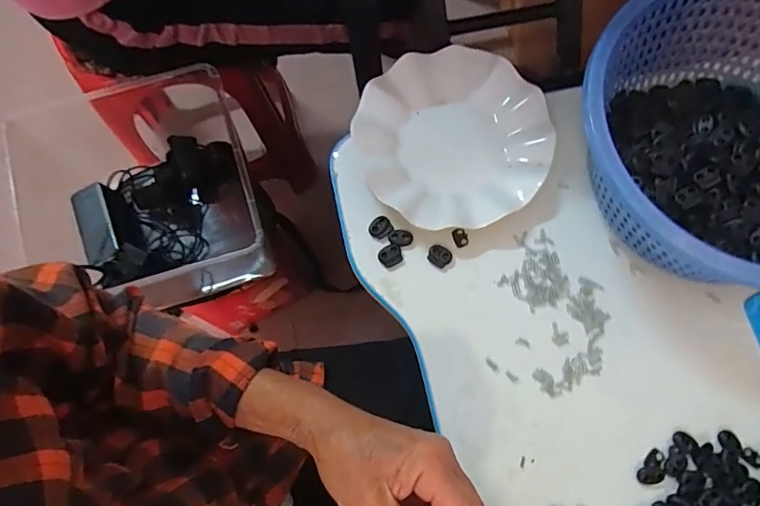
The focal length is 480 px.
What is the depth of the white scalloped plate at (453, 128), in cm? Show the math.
Endpoints: (351, 139), (555, 139)
Real size ≈ 19.2 cm
Size in pixels = 555 - 351 = 204 px
Depth = focal length × real size / size in pixels = 480 × 19.2 / 204 = 45.2 cm
